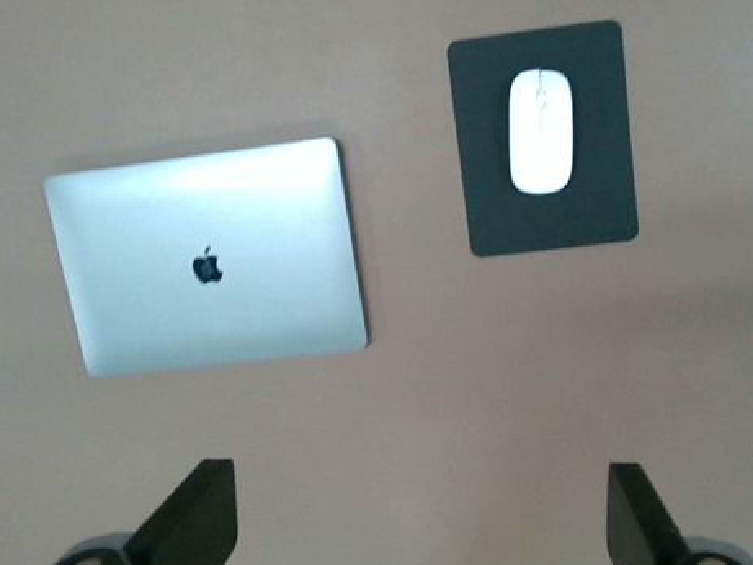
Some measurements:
Query: The mouse: how long?
Result: I'd put the mouse at 4.5 inches.
Query: width of the mouse?
Result: That'd be about 2.2 inches.
Query: camera to the mouse distance pls
Result: That's 22.7 inches.
